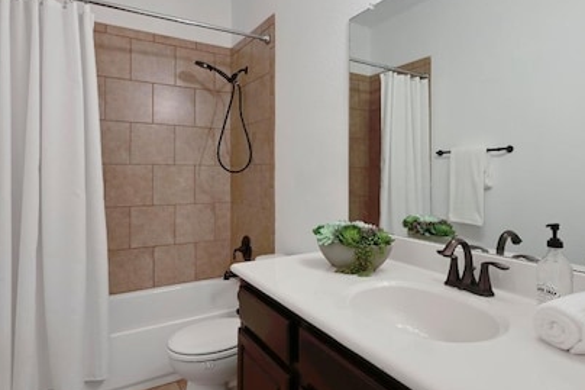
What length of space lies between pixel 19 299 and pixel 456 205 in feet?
6.39

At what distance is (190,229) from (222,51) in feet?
4.34

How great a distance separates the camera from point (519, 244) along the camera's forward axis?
102 centimetres

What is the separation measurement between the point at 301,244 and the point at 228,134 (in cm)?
122

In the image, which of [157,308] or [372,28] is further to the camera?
[157,308]

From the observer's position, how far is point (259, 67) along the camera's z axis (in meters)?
2.36

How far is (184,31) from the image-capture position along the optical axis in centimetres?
260

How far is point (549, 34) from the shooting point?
93cm

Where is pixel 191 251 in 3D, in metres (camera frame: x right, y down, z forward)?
(-0.68, 0.38, 2.70)

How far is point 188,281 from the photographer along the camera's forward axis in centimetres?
267

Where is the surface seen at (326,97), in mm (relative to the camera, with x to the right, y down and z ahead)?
(170, -462, 1710)

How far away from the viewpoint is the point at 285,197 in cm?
209

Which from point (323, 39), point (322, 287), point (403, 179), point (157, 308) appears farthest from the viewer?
point (157, 308)

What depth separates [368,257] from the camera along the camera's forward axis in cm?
123

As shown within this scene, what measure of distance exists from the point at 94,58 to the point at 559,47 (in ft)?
7.34

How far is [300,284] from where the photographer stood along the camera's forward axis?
1147 mm

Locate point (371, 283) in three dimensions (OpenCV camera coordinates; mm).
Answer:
(253, 271, 1150)

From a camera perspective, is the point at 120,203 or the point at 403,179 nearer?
the point at 403,179

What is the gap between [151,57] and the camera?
2.51 metres

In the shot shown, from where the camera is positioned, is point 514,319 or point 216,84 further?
point 216,84

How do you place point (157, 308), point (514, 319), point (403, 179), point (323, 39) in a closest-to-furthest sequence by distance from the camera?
point (514, 319)
point (403, 179)
point (323, 39)
point (157, 308)

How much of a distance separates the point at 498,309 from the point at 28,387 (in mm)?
2049

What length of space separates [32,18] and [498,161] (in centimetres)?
220
